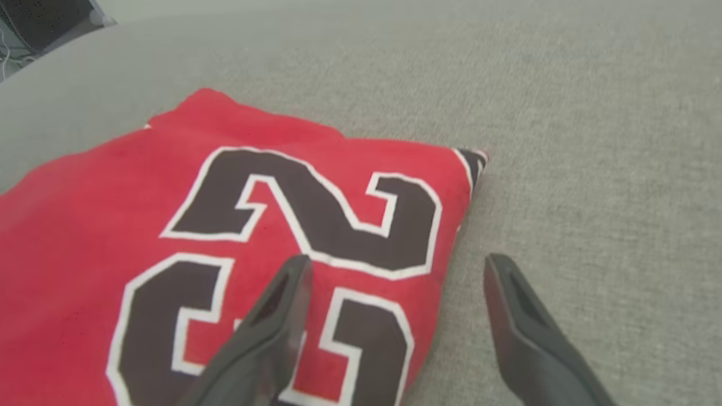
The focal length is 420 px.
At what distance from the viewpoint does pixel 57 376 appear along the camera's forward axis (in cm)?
10.8

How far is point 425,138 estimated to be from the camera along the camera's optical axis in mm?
199

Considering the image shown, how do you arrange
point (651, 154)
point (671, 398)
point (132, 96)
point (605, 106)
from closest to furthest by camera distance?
point (671, 398) < point (651, 154) < point (605, 106) < point (132, 96)

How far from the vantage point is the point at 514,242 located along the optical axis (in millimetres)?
147

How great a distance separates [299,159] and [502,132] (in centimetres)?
9.7

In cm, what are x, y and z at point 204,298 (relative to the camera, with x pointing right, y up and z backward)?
(-4.1, -2.5, -11.0)

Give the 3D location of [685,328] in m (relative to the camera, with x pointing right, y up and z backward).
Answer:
(0.093, -0.036, -0.113)

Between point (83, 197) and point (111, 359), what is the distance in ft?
0.201

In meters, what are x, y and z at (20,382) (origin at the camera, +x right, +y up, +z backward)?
(-0.088, -0.046, -0.109)

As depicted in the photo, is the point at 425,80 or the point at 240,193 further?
the point at 425,80

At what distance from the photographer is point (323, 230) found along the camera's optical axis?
12.0 centimetres

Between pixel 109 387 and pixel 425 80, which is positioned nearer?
pixel 109 387

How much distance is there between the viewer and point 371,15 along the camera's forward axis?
33.5cm

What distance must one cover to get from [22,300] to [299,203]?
0.084m

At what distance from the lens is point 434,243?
0.403ft

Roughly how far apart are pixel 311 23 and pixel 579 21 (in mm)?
205

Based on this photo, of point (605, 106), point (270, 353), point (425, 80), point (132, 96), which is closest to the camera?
point (270, 353)

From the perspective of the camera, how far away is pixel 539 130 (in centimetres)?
18.4

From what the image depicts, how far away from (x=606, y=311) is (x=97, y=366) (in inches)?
5.59

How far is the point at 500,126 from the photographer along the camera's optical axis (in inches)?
7.57

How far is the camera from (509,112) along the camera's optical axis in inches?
7.81

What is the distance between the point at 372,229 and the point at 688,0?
0.266 metres

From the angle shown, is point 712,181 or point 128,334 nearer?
point 128,334
